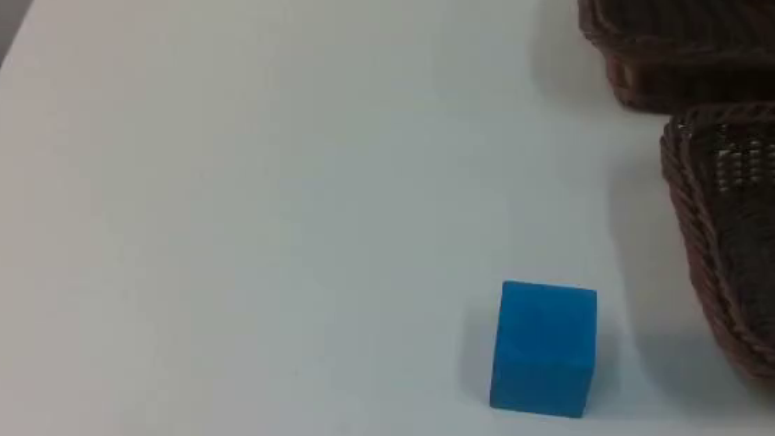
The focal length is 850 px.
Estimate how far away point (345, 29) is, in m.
0.669
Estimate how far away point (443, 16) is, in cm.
67.9
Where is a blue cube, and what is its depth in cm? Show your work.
Position in the image: (543, 350)
Edges: (539, 414), (552, 284)
Size in the image = √((552 − 539)² + (414 − 284)²) = 131 px
Real size ≈ 6.8 cm
Distance from the camera = focal length × real size ÷ size in the image = 850 × 6.8 ÷ 131 = 44.1 cm
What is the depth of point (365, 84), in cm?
62.6
